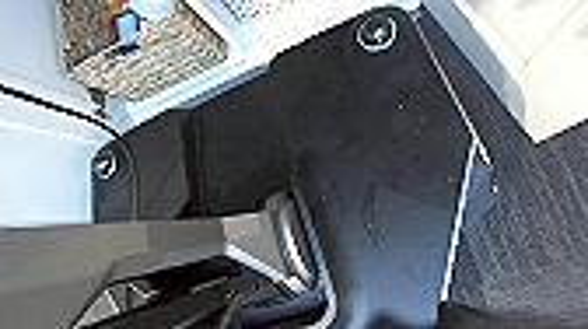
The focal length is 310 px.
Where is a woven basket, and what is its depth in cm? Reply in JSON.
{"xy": [183, 47], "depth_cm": 67.1}
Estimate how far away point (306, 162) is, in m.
0.449
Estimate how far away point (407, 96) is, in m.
0.419
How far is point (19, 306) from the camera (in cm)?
12.4
